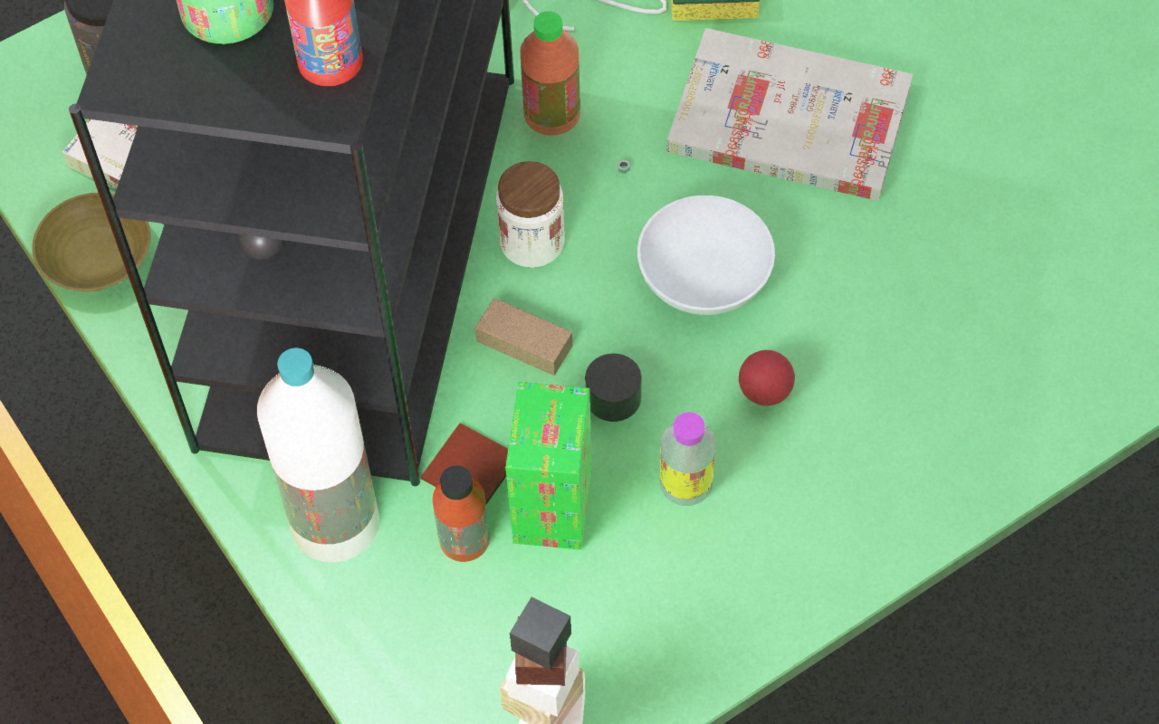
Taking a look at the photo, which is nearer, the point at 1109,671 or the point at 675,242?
the point at 675,242

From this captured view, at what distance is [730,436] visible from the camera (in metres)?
2.23

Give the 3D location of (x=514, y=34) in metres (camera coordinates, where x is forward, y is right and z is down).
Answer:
(2.495, -0.073, -0.369)

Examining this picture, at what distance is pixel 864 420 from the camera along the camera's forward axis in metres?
2.24

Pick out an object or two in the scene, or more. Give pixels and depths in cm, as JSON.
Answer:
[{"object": "box", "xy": [550, 465], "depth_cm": 203.4}]

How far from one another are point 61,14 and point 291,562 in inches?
29.72

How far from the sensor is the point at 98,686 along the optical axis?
2.99 meters

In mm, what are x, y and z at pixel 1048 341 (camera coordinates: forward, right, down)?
(2280, 484, -21)

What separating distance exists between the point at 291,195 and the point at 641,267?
1.700ft

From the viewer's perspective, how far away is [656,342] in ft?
7.50

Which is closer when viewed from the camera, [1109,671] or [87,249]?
[87,249]

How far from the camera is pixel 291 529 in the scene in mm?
2158

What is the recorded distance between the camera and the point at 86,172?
2399mm

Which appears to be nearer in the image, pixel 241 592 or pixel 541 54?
pixel 541 54

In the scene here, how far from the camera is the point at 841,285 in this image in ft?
7.61

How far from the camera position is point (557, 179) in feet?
7.42

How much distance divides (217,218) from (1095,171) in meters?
1.01

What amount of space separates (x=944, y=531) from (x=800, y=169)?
43.9 centimetres
